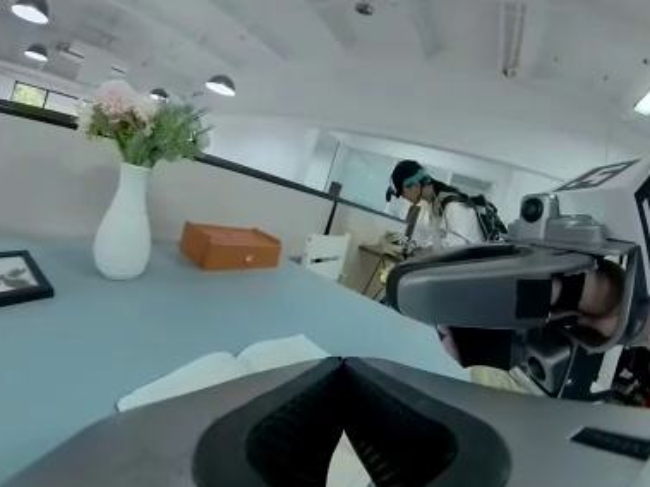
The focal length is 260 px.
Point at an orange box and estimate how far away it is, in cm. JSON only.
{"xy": [211, 247], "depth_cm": 55.3}
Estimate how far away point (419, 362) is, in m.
0.453
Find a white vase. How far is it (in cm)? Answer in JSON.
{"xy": [122, 240], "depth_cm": 36.5}
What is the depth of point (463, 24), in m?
2.434
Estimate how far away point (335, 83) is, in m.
3.889
